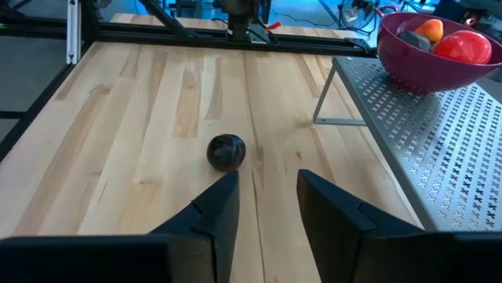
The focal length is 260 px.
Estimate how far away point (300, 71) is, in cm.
64.5
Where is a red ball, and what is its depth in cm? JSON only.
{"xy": [463, 47], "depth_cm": 28.8}
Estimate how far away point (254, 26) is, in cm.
68.2
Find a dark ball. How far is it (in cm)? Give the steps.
Location: (226, 151)
Endpoints: (206, 153), (245, 153)
Apparent size = 245 − 206 = 39 px
Physical size ≈ 5.8 cm
Depth = focal length × physical size ÷ apparent size = 260 × 5.8 ÷ 39 = 38.7 cm
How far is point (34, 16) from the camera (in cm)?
65.6
